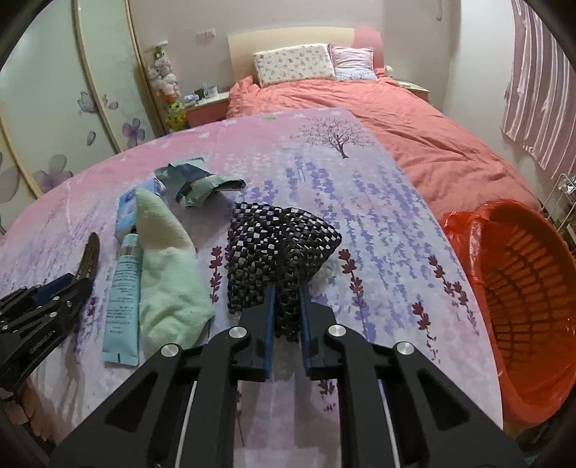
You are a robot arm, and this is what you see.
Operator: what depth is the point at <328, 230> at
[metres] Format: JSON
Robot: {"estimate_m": 0.14}
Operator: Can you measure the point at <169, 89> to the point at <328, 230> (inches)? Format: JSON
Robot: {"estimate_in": 85}
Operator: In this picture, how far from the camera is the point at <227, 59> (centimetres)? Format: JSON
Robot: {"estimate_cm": 151}
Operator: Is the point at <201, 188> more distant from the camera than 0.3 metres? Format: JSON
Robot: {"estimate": false}
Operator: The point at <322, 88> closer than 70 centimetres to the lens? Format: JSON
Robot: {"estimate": false}
